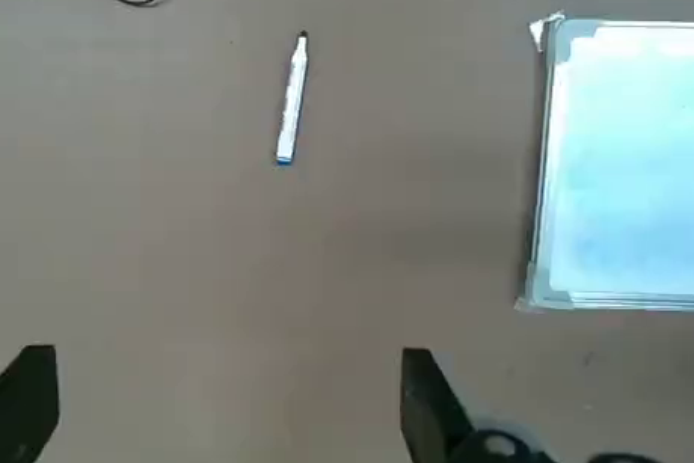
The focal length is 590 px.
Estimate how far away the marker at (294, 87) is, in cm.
59.4
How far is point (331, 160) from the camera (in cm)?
61.0
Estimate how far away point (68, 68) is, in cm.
60.9
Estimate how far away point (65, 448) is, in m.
0.67
